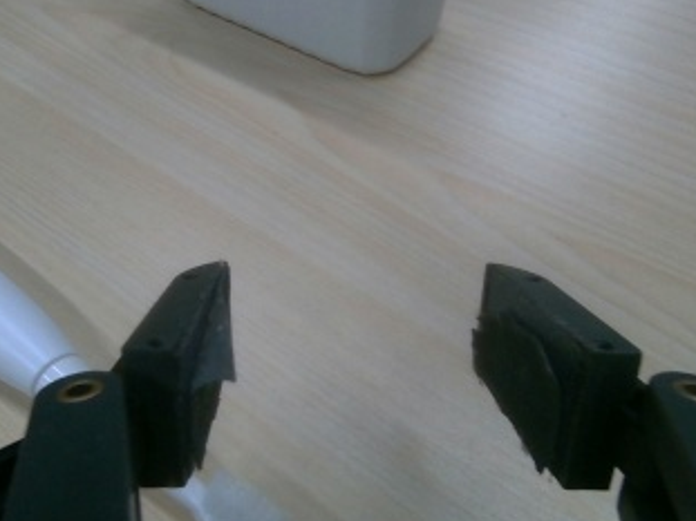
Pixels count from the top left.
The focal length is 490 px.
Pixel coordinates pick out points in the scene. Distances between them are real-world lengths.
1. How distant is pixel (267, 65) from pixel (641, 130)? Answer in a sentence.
I'd say 6.8 inches.
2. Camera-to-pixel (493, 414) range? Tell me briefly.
Estimated at 6.0 inches.
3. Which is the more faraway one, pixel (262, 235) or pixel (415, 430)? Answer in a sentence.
Pixel (262, 235) is the more distant one.
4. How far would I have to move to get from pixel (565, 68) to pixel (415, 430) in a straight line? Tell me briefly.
roughly 7.6 inches
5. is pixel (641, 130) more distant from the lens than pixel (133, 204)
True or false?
True
